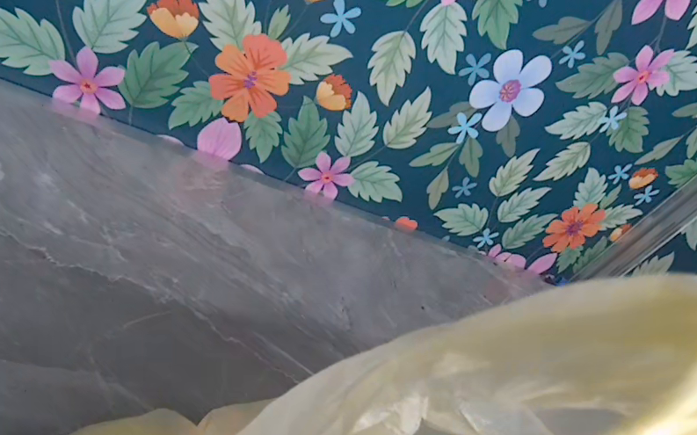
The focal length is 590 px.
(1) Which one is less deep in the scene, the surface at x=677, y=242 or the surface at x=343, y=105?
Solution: the surface at x=343, y=105
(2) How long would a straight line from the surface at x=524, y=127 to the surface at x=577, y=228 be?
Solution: 216 mm
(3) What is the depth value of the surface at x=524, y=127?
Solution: 677 mm
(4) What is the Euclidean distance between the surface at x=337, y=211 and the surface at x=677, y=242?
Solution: 507 mm
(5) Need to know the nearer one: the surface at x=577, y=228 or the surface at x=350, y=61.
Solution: the surface at x=350, y=61
